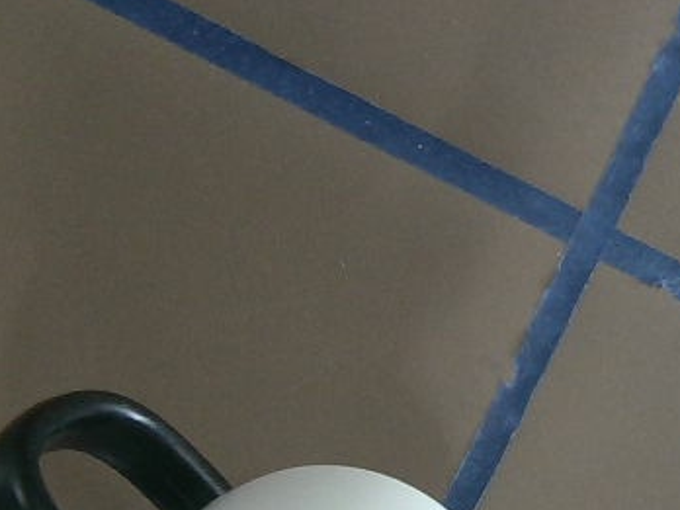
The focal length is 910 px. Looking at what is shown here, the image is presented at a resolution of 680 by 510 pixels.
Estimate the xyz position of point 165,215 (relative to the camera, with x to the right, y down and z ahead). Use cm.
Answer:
(-4.6, -1.0, 24.8)

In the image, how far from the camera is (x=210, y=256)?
0.811 feet

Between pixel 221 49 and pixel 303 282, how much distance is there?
2.54 inches

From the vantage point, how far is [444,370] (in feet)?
0.805

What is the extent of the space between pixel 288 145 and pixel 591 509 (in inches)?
5.12

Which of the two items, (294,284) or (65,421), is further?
(294,284)

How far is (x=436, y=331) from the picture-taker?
0.246 metres

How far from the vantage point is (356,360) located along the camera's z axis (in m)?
0.246

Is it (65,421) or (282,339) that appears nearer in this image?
(65,421)

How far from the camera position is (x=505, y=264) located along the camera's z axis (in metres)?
0.246

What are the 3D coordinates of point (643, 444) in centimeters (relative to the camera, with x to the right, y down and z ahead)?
(8.5, 5.3, 24.4)

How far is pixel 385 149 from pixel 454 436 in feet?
0.264

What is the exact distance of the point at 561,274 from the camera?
24.5 centimetres

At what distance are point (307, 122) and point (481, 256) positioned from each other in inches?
2.32

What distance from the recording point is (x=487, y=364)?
0.245 metres

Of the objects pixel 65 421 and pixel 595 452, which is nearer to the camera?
pixel 65 421

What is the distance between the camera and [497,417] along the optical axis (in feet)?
0.803

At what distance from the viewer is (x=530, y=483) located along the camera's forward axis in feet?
0.801

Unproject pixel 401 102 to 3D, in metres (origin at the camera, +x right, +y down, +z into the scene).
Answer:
(0.017, -0.041, 0.247)

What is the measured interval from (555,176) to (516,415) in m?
0.066

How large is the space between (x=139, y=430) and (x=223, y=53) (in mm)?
103
